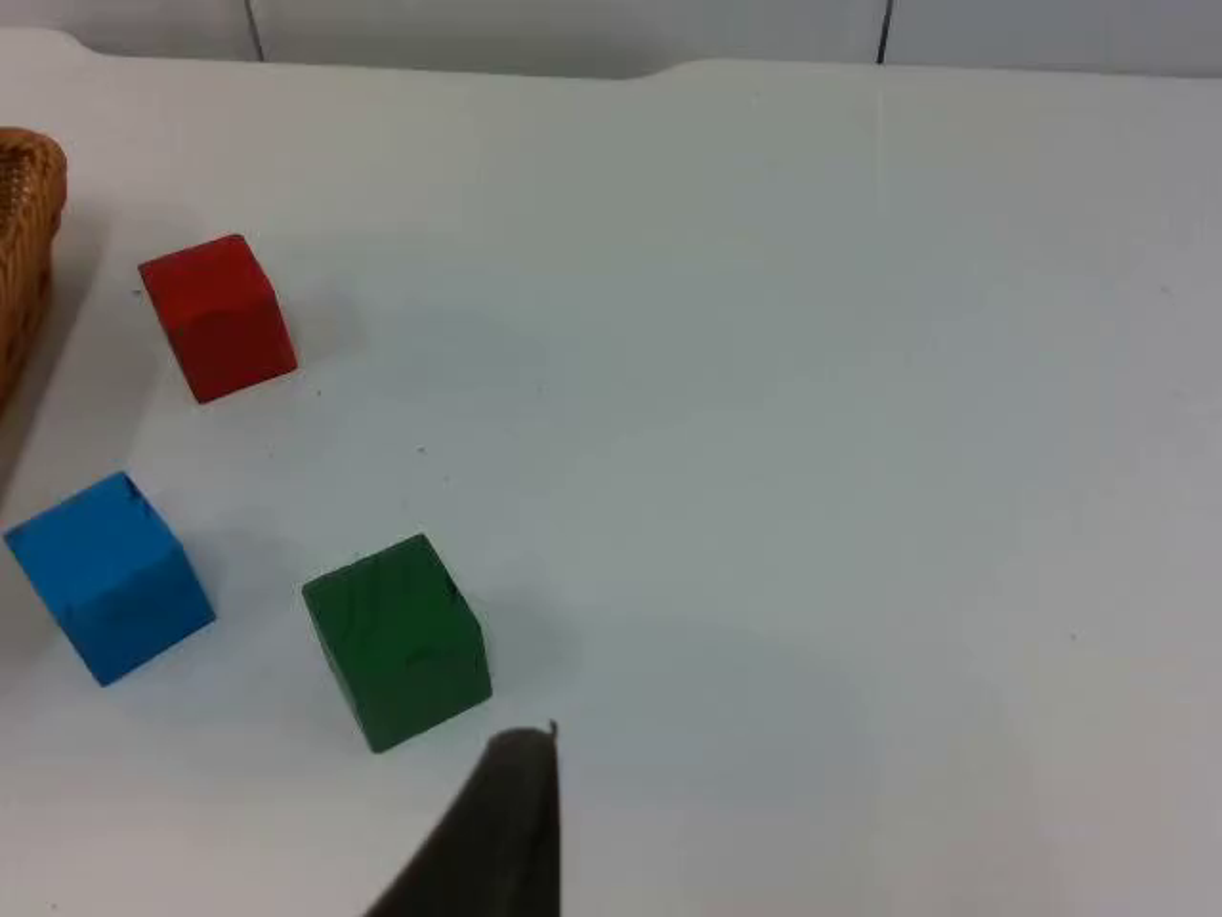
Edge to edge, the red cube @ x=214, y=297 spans 5 cm.
